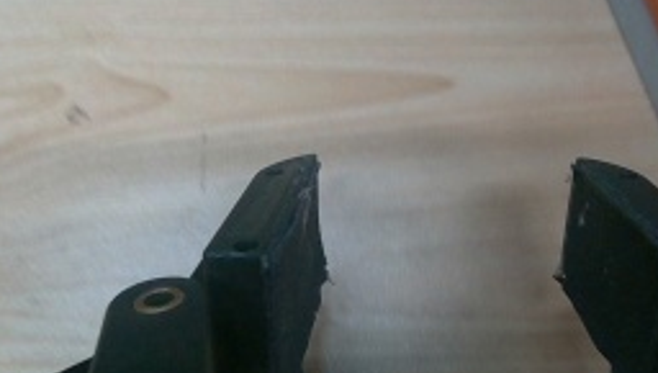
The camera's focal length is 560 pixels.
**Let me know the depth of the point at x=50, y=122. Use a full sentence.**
The point at x=50, y=122 has a depth from the camera of 14.1cm.

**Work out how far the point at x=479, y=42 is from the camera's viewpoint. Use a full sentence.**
Looking through the camera, the point at x=479, y=42 is about 15.2cm away.

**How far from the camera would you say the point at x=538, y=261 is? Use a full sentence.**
Along the camera's viewing axis, the point at x=538, y=261 is 12.1cm out.

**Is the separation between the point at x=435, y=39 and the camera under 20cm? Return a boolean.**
True

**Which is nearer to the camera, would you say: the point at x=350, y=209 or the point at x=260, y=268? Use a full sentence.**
Out of the point at x=350, y=209 and the point at x=260, y=268, closest to the camera is the point at x=260, y=268.

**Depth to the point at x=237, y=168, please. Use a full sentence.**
From where the picture was taken, the point at x=237, y=168 is about 13.4cm away.

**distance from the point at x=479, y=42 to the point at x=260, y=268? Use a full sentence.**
The point at x=479, y=42 and the point at x=260, y=268 sit about 10.8cm from each other.

